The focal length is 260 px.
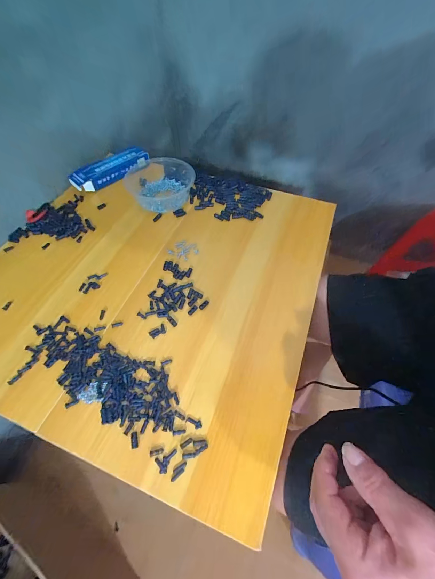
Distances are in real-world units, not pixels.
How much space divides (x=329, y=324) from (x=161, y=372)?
324mm

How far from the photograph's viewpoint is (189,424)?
0.339 meters

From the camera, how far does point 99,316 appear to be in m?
0.421

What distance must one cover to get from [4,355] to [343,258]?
1110mm

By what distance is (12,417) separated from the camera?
0.343 meters

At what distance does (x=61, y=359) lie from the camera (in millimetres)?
381

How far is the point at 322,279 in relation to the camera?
19.78 inches

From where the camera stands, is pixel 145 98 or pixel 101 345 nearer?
pixel 101 345

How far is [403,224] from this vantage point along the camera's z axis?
3.159ft

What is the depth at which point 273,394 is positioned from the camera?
373 millimetres

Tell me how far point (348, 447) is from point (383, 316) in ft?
1.097

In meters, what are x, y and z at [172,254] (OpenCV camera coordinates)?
(-0.085, -0.066, 0.491)

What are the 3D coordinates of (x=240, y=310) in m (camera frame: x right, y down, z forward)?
(0.039, 0.037, 0.447)

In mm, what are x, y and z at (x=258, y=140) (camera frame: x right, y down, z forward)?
(130, -474, 831)

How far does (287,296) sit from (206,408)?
242 millimetres

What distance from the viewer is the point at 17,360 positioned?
0.379 metres

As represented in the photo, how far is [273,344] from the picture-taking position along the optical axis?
418mm

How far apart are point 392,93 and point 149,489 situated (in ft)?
3.015

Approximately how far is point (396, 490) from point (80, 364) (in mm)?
379

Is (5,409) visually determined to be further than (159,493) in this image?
Yes

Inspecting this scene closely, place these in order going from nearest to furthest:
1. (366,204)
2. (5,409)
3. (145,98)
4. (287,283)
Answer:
(5,409) → (287,283) → (145,98) → (366,204)

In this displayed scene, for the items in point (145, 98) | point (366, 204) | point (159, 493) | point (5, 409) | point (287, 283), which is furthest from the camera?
point (366, 204)

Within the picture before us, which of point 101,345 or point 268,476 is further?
point 101,345
